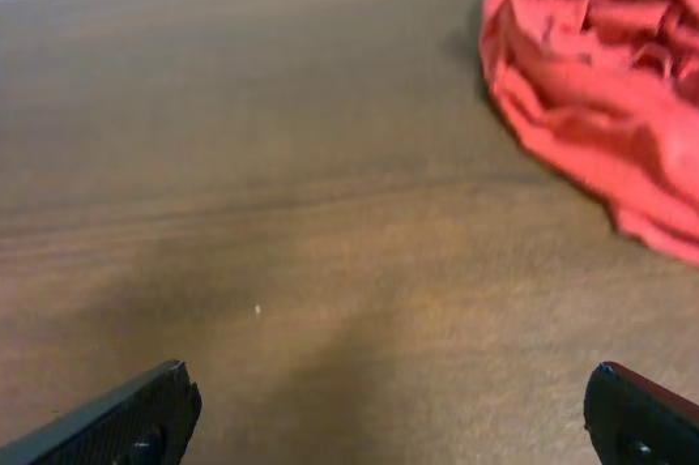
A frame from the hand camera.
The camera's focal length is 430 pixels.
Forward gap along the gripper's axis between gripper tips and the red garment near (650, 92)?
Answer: 182 mm
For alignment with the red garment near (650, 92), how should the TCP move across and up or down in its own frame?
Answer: 149 mm to the right and 42 mm up
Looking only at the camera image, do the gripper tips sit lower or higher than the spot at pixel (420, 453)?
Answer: higher
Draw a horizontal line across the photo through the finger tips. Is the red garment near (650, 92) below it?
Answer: no
